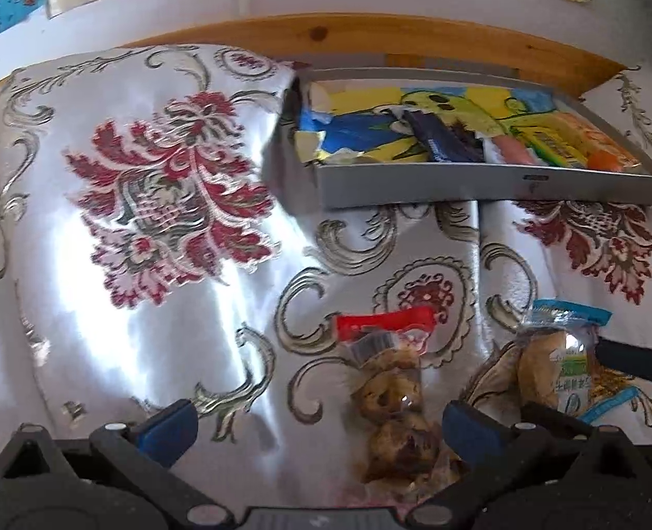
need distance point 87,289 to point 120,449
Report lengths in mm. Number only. 135
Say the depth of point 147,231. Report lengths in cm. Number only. 22.8
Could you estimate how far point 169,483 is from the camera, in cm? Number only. 6.3
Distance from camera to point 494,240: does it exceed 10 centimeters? yes
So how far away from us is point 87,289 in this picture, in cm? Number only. 17.8
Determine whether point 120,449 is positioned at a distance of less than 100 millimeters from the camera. yes
